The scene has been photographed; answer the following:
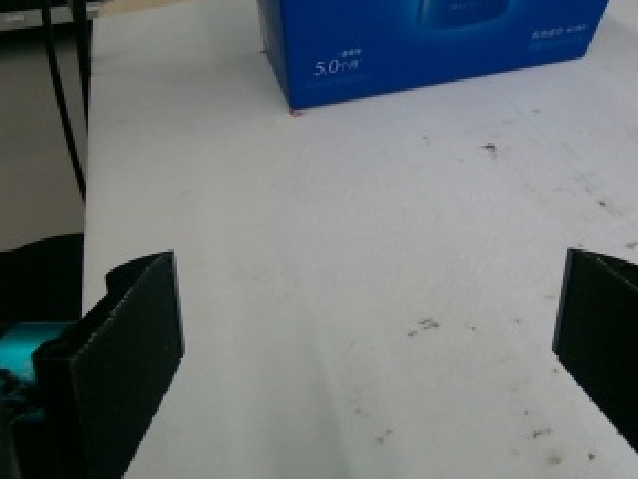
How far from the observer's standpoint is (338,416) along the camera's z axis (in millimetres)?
203

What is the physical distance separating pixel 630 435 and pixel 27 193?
5.011 ft

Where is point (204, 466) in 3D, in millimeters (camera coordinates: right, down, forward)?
(-46, 92, 191)

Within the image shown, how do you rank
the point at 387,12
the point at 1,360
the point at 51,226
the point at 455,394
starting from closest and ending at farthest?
the point at 1,360 < the point at 455,394 < the point at 387,12 < the point at 51,226

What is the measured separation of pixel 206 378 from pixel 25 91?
1.849 meters

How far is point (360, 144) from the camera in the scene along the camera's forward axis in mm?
321

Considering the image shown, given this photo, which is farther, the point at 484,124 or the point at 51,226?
the point at 51,226

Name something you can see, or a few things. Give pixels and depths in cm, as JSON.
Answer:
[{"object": "blue box", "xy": [424, 34], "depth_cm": 32.9}]

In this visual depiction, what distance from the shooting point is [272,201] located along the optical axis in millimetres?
289

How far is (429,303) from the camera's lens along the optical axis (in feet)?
0.784

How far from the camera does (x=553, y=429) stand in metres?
0.197

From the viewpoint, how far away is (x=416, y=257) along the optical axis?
0.258m

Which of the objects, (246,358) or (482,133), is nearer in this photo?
(246,358)

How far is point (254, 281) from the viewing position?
0.251m

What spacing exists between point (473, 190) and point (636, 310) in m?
0.218

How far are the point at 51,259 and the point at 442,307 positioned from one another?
0.334m

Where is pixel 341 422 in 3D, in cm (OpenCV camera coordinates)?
(0.9, 7.8, 20.1)

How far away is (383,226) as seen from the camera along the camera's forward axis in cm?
27.3
